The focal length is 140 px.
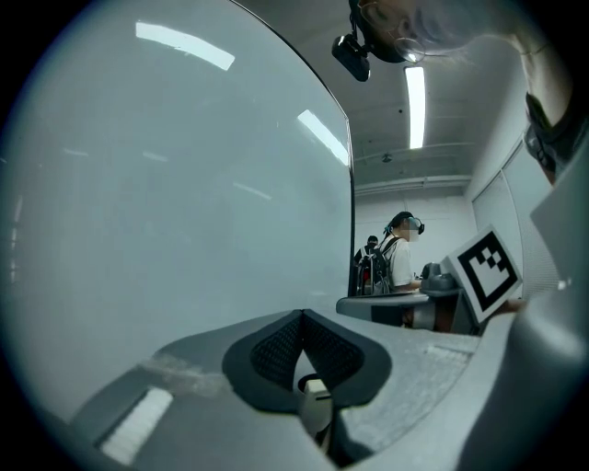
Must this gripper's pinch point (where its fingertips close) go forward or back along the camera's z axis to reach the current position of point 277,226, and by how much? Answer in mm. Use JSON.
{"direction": "forward", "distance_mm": 60}

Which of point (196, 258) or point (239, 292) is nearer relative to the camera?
point (196, 258)

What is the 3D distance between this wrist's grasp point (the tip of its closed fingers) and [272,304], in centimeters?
7.1

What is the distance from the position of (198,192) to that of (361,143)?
289.6cm

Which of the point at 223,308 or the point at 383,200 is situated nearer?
the point at 223,308

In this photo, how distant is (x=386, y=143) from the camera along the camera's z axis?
1.986 metres

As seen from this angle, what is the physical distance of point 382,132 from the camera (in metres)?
1.847

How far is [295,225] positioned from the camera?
19.6 centimetres

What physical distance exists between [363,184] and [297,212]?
3.249 m

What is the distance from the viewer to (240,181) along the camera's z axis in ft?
0.435

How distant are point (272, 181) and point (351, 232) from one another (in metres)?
0.252

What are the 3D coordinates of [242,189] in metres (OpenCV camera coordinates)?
(-0.055, -0.049, 0.134)

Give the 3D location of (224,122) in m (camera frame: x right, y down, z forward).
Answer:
(-0.075, -0.120, 0.112)

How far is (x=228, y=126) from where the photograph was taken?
4.57 inches

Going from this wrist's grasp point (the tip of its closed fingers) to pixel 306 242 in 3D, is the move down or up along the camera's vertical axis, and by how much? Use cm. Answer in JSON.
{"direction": "up", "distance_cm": 4.5}

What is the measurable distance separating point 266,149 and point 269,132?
0.028 metres

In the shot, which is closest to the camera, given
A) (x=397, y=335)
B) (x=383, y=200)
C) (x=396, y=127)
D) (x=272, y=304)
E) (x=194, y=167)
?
(x=397, y=335)

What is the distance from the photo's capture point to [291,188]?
7.45 inches

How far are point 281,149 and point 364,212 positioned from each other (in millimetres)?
3063

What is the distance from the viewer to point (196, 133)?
94 millimetres

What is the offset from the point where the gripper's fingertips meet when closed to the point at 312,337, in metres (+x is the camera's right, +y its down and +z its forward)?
(0.004, 0.016, -0.026)

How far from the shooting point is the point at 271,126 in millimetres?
160

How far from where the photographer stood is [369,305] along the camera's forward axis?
0.389 ft

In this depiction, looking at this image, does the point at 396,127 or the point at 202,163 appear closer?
the point at 202,163

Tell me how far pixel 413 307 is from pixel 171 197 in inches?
8.57

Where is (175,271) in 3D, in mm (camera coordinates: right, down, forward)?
(-95, 28, 88)

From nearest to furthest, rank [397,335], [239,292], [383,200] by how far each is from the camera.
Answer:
[397,335], [239,292], [383,200]
